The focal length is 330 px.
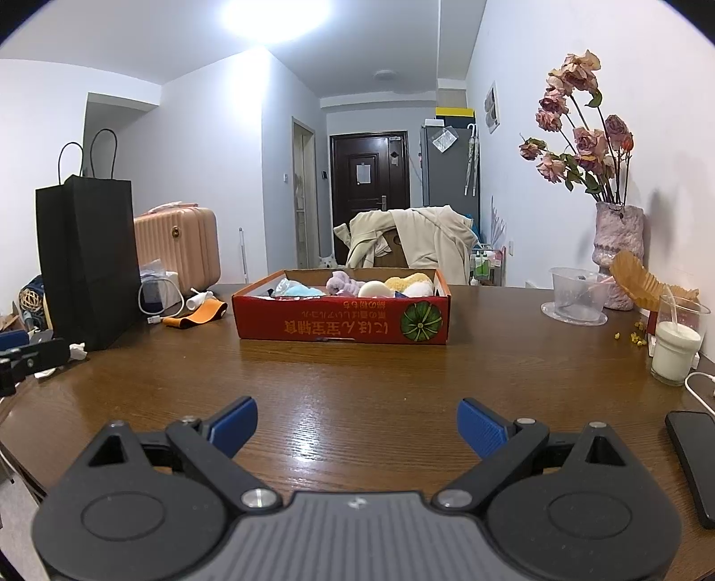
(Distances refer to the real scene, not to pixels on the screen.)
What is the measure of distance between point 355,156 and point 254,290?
467.9cm

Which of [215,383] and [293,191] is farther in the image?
[293,191]

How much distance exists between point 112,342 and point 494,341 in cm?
67.8

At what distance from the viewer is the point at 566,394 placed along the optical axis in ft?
1.029

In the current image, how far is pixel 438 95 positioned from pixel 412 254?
3.102 metres

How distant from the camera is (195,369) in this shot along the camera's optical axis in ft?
1.344

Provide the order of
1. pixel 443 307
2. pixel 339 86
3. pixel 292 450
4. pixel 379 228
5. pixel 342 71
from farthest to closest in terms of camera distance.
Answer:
pixel 339 86
pixel 342 71
pixel 379 228
pixel 443 307
pixel 292 450

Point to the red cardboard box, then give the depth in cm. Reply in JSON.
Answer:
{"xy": [342, 320], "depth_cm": 47.0}

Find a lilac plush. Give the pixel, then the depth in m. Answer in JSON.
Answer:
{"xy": [342, 283], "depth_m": 0.619}

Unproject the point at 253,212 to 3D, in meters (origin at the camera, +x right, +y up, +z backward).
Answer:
(-0.996, 1.025, -2.863)

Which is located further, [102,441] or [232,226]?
[232,226]

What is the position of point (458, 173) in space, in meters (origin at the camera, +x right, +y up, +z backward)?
(0.940, 1.427, -2.846)

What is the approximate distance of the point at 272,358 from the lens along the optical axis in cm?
44.3

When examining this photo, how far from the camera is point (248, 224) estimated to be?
291.0 centimetres

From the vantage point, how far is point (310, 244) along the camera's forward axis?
4.287 meters

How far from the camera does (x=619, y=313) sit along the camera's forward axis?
55.9 cm

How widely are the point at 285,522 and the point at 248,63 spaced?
3.600 metres

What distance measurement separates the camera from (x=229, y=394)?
35.1cm

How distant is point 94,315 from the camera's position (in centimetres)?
44.8

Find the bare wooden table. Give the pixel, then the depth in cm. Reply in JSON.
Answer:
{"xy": [358, 380], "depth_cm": 37.8}
